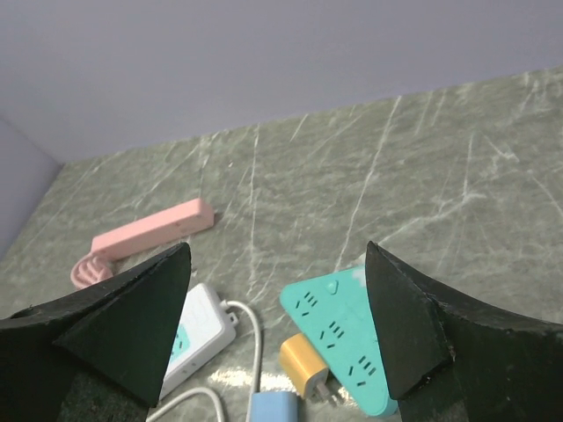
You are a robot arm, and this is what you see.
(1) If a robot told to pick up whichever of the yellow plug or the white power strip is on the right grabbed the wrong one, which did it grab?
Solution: the white power strip
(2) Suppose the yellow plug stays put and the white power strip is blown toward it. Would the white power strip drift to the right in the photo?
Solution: yes
